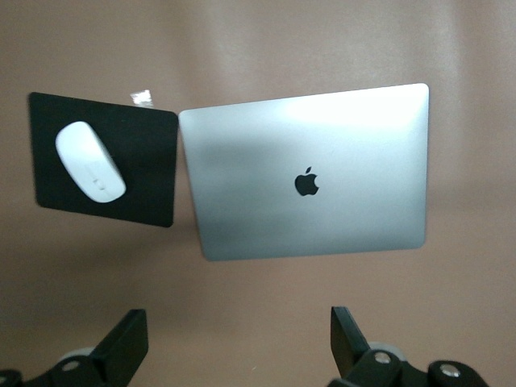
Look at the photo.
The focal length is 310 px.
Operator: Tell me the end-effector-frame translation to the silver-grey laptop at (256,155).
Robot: right: 0.5 cm, up: 9.5 cm, forward: 24.7 cm
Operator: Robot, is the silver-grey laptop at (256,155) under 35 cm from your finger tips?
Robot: yes
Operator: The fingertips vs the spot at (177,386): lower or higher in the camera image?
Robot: higher
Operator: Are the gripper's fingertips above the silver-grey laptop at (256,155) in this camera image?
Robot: no
